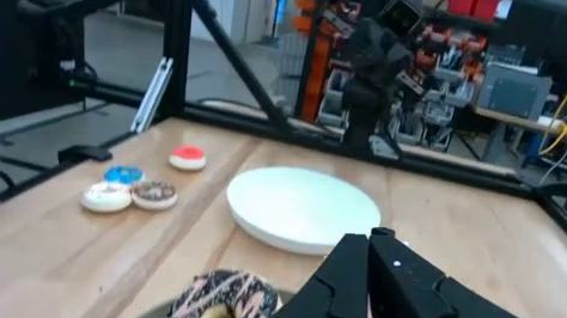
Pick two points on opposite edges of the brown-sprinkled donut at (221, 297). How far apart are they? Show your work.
True span ≈ 7.2 cm
Edge pixels: (178, 295), (280, 295)
Apparent span = 280 - 178 = 102 px
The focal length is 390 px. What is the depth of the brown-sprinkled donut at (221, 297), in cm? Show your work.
Distance from the camera = focal length · true span / apparent span = 390 · 7.2 / 102 = 27.5 cm
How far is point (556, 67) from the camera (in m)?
3.745
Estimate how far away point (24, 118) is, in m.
2.550
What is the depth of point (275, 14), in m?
4.616
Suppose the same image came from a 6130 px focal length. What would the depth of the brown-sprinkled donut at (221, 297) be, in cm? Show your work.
Distance from the camera = focal length · true span / apparent span = 6130 · 7.2 / 102 = 432.7 cm
